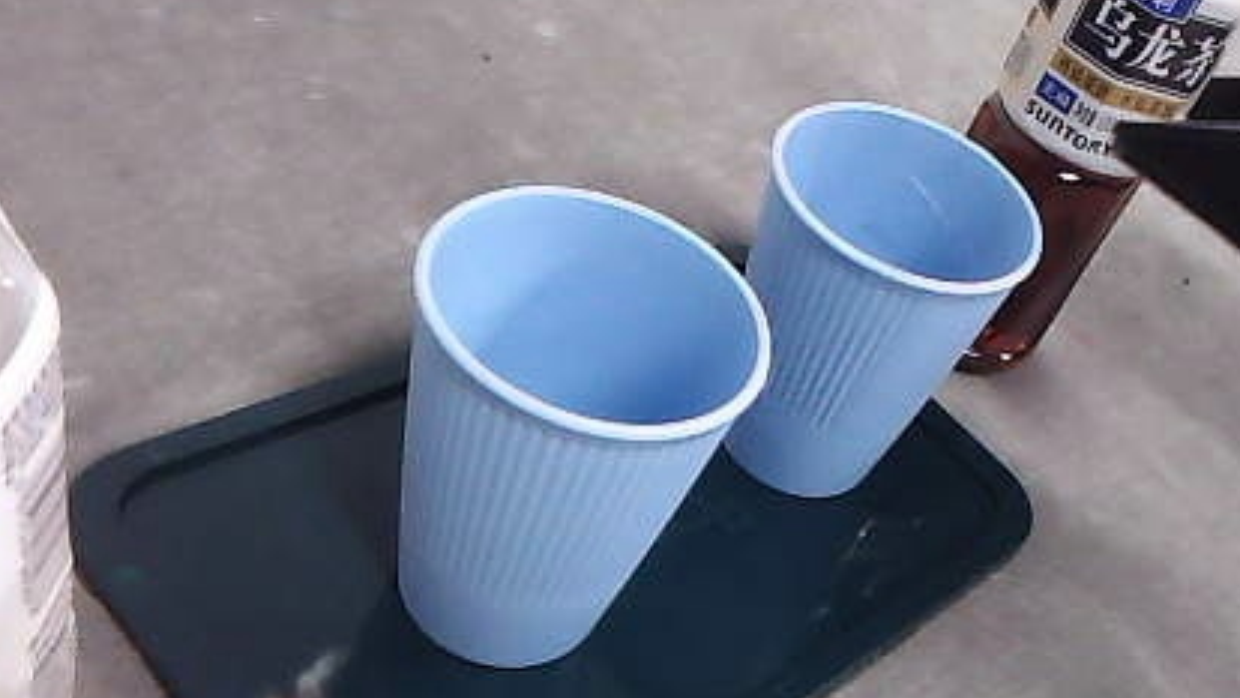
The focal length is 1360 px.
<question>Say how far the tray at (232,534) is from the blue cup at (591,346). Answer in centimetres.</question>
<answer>11.0</answer>
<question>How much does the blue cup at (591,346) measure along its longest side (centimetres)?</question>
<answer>12.2</answer>
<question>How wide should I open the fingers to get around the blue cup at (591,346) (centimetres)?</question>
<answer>7.4</answer>
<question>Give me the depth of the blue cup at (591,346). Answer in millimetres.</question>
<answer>375</answer>
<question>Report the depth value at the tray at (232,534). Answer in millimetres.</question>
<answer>372</answer>
